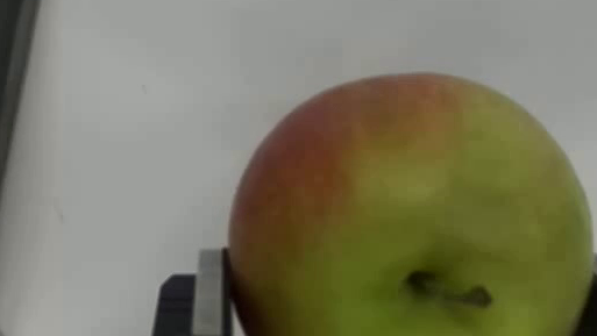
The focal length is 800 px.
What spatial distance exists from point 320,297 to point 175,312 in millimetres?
25

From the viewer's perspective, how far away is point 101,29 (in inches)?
7.54

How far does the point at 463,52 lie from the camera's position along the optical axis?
0.650ft

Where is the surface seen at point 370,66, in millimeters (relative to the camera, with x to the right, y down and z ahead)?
(17, -25, 198)

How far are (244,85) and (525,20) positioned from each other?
6.9cm

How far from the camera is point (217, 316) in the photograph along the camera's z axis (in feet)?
0.44

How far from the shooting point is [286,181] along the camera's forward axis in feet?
0.47

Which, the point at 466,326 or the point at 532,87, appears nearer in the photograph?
the point at 466,326

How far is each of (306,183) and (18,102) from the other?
8.9 cm

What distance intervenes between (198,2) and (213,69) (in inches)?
0.64

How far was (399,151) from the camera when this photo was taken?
13.7 centimetres

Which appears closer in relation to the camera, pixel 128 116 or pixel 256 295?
pixel 256 295

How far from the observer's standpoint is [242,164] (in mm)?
201

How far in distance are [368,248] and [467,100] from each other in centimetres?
3.3

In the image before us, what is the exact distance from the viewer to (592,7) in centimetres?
19.7

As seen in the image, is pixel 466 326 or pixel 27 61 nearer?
pixel 466 326

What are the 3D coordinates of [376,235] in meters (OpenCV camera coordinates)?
(0.013, 0.011, 0.134)

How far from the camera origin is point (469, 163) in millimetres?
136

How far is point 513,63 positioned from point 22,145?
123 mm

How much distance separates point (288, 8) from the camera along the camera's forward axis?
193 millimetres

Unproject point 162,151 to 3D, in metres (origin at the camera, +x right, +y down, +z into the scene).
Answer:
(-0.035, -0.004, 0.200)
